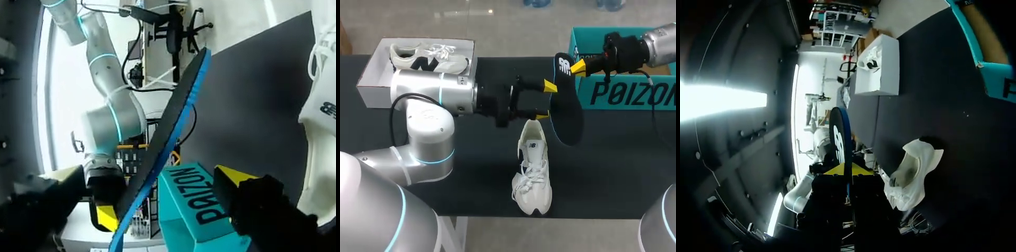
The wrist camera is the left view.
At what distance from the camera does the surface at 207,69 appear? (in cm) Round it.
58
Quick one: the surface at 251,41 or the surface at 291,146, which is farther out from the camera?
surface at 251,41
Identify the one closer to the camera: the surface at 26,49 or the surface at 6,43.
surface at 6,43
